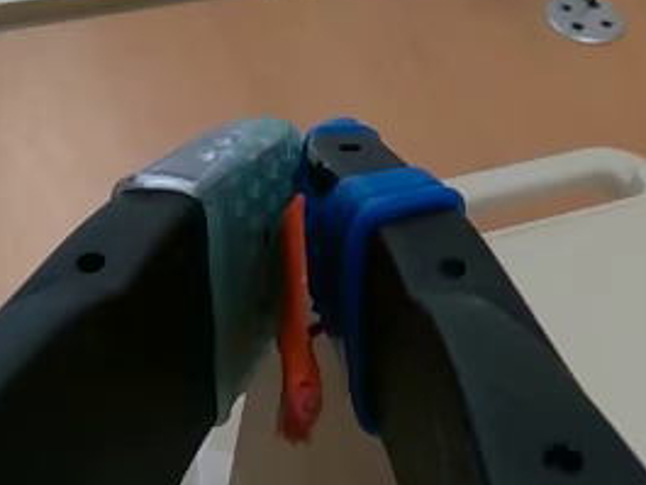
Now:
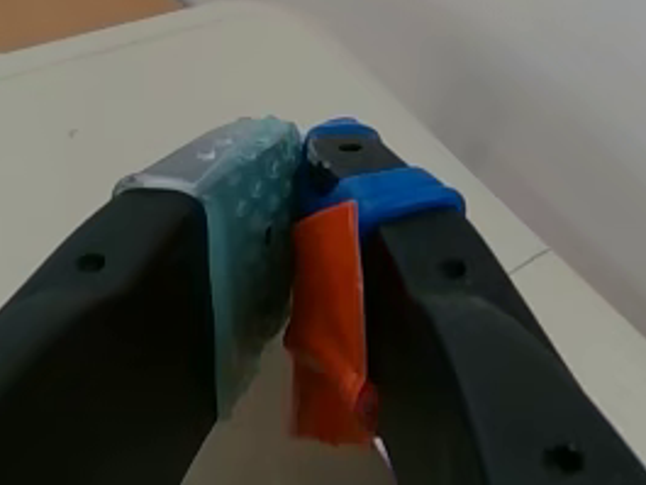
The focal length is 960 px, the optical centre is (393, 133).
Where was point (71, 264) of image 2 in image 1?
on the gripper
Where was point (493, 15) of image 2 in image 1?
out of view
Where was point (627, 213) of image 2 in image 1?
out of view
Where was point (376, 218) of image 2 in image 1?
on the gripper
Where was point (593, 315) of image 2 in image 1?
out of view
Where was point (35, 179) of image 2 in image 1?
out of view
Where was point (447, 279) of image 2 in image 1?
on the gripper
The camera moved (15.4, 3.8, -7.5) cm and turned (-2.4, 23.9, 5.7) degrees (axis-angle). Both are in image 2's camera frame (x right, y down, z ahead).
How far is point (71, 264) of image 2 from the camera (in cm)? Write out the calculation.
In image 1: it moves with the camera, so can't triangulate
Estimated depth: about 9.0 cm
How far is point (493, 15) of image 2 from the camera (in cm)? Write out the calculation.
In image 1: out of view, so can't triangulate
Estimated depth: about 71.9 cm
